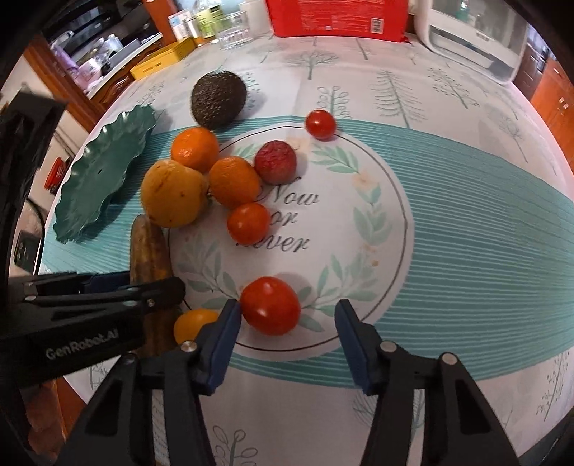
pixel (405, 154) camera depth - 165 mm
pixel (354, 274) to pixel (306, 307) straight line - 38 mm
pixel (365, 108)/pixel (160, 285) farther from lens - pixel (365, 108)
camera range to pixel (128, 278) - 142 mm
pixel (128, 278) to pixel (404, 211) dist - 223 mm
depth of pixel (354, 274) - 140 mm
distance from camera to pixel (306, 307) - 138 mm
pixel (404, 211) depth - 149 mm
